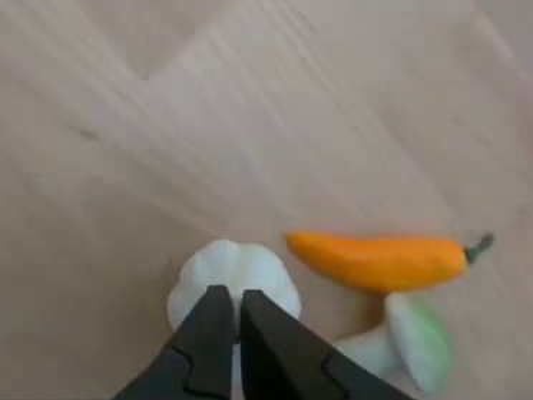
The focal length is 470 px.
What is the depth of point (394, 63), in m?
0.144
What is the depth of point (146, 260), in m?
0.141
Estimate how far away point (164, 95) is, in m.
0.138
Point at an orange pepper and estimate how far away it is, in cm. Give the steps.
Pixel: (377, 258)
Endpoints: (389, 237), (389, 291)
Apparent size = 291 - 237 = 54 px
Physical size ~ 1.6 cm
Depth = focal length * physical size / apparent size = 470 * 1.6 / 54 = 13.9 cm
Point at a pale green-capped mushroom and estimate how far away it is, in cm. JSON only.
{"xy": [406, 341], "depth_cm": 13.1}
